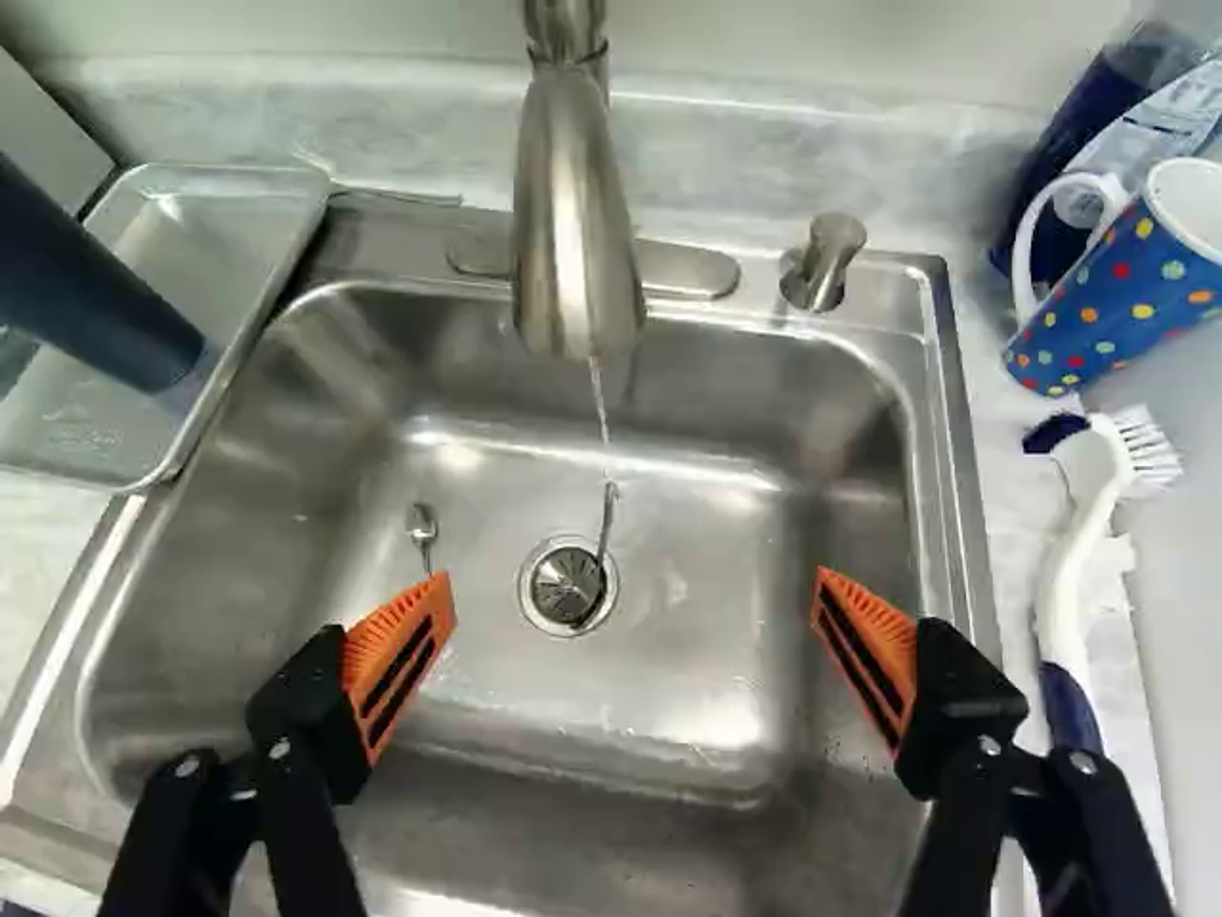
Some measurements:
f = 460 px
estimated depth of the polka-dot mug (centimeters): 25.2
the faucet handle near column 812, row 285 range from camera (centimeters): 37.5
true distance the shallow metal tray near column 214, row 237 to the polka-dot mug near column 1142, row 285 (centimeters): 72.5
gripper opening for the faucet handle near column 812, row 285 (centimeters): 3.7
